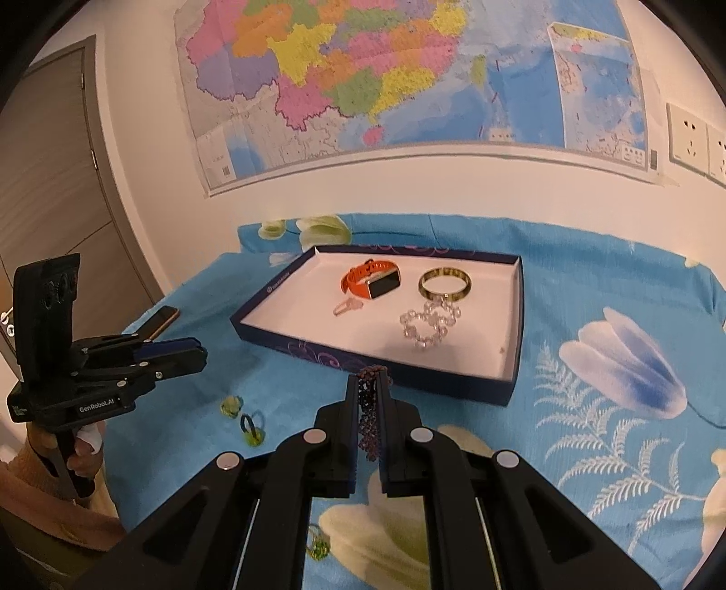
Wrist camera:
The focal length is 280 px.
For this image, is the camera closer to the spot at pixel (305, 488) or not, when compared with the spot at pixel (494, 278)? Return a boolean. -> true
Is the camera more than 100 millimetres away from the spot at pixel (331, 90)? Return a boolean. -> true
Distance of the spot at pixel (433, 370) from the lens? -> 191 millimetres
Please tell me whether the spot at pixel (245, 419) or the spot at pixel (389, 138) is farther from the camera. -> the spot at pixel (389, 138)
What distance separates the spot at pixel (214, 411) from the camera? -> 231 millimetres
